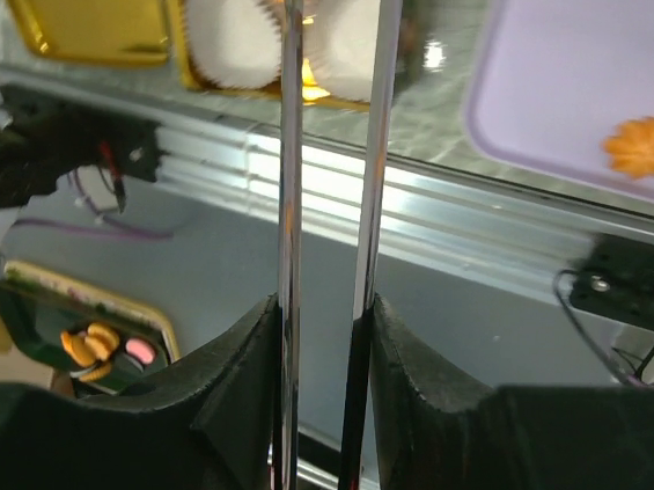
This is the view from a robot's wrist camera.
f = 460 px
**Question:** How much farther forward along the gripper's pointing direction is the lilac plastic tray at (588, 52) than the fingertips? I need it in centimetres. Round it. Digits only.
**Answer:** 20

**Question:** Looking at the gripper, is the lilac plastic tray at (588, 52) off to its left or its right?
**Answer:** right

